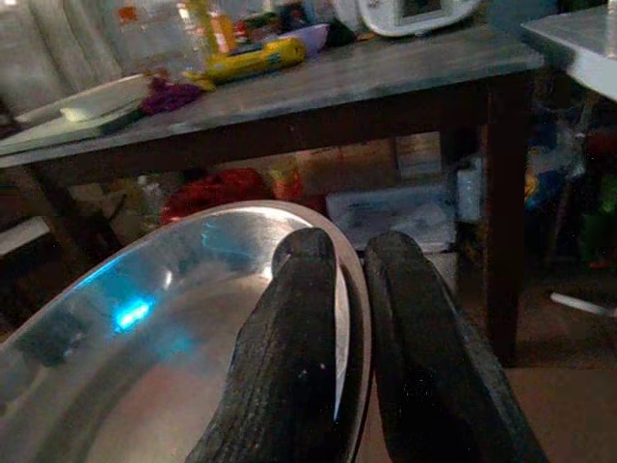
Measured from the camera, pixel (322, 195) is 1257 mm away.
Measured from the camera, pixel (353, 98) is 603 mm away.
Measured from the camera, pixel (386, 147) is 1127 mm away.
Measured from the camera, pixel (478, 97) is 574 mm away.
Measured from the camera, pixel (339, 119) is 635 mm away.
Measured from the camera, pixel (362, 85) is 619 mm away.
